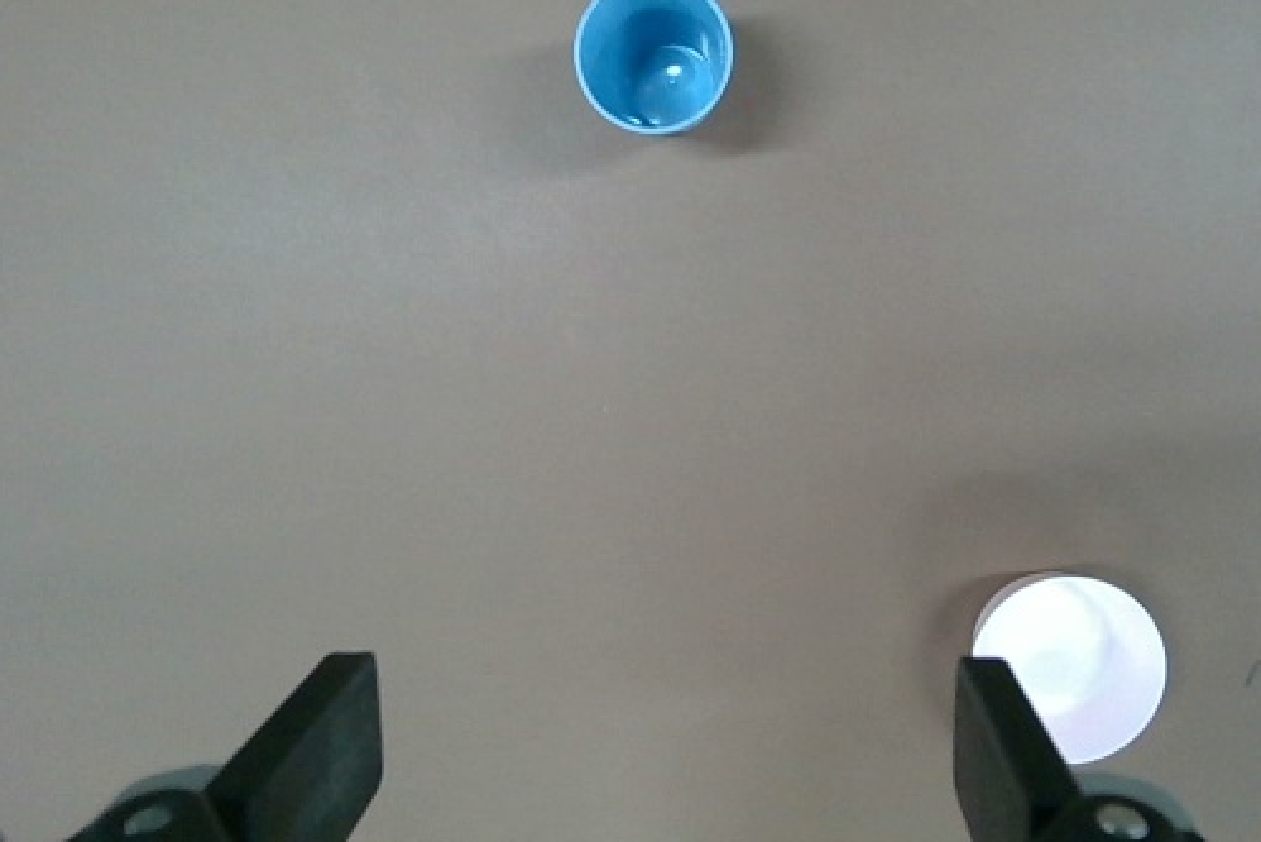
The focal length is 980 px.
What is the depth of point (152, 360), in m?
0.640
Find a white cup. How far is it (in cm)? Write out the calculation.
Pixel: (1072, 661)
Edge pixels: (1013, 581), (1146, 729)
Apparent size = √((1146 − 1013)² + (729 − 581)²) = 199 px
Actual size ≈ 12.4 cm
Depth = focal length × actual size ÷ apparent size = 980 × 12.4 ÷ 199 = 61.1 cm
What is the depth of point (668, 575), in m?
0.641
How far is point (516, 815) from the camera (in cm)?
65.9
